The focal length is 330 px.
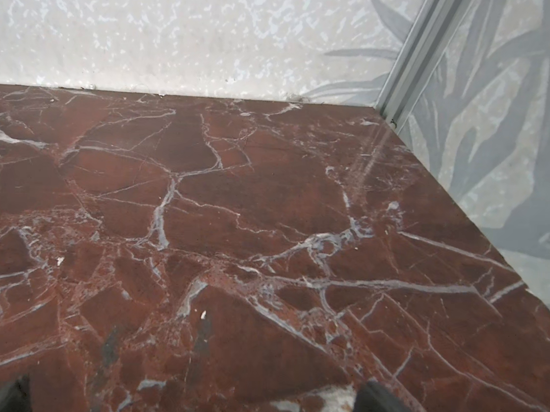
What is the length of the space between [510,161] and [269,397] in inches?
13.38

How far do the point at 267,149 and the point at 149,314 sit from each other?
0.207 metres

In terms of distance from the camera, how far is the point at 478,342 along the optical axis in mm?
252

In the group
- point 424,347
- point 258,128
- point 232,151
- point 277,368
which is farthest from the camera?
point 258,128

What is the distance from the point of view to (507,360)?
249 millimetres

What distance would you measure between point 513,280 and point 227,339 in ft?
0.752

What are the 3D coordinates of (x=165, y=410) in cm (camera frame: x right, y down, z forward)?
(-5.6, 9.8, 16.0)

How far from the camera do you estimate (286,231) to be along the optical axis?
0.275 m

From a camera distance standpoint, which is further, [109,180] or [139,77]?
[139,77]

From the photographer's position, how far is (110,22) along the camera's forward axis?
0.358 meters

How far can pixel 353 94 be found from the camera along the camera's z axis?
0.513 metres

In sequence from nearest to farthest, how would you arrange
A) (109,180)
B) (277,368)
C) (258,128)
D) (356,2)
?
(277,368)
(109,180)
(258,128)
(356,2)

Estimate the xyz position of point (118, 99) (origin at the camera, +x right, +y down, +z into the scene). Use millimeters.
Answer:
(-180, -116, 351)

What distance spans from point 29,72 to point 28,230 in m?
0.271

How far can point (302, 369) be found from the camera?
20.0cm

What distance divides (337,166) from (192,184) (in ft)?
0.497

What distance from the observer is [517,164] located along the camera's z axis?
0.392 metres

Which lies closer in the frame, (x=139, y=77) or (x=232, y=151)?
(x=232, y=151)

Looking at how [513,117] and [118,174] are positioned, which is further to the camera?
[513,117]

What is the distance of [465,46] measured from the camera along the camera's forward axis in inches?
17.45

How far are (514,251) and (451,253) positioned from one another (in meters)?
0.119

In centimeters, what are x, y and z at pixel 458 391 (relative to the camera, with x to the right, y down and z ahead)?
(9.9, 9.9, 22.2)

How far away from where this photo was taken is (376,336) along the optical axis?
23.1 centimetres
